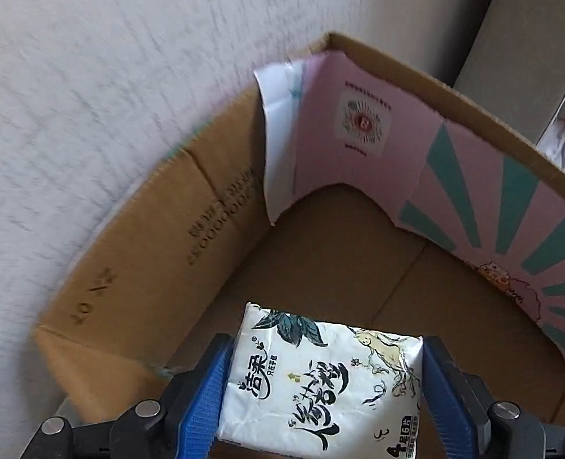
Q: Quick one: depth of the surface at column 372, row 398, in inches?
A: 3.5 in.
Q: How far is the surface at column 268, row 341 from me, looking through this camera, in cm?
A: 10.3 cm.
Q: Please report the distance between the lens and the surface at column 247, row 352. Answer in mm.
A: 101 mm.
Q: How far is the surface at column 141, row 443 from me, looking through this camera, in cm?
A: 5.8 cm.
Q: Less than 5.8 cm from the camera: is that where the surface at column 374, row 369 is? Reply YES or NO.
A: NO.
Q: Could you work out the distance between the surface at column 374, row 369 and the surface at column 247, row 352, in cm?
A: 3.9 cm.
